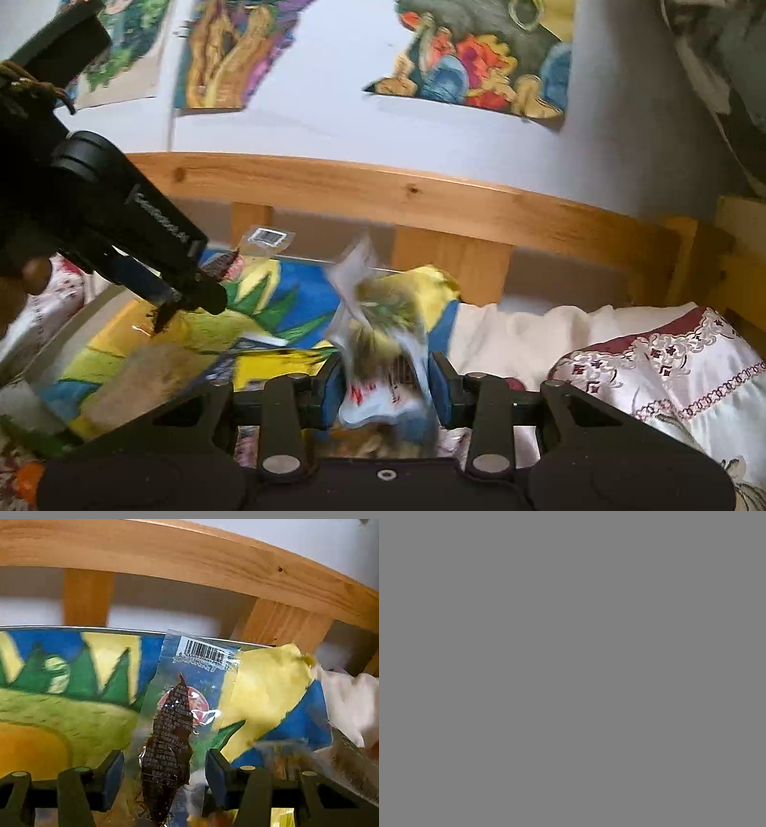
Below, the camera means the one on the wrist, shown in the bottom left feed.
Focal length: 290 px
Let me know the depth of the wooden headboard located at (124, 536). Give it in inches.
8.4 inches
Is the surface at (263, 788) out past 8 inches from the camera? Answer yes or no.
No
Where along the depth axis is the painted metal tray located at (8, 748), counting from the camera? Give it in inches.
7.9 inches
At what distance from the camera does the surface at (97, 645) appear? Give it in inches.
10.1 inches
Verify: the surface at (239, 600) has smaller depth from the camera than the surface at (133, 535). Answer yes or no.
No
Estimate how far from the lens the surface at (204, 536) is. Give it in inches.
9.0 inches
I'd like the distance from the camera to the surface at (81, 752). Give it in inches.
8.6 inches
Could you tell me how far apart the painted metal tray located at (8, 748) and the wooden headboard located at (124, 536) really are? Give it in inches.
8.1 inches
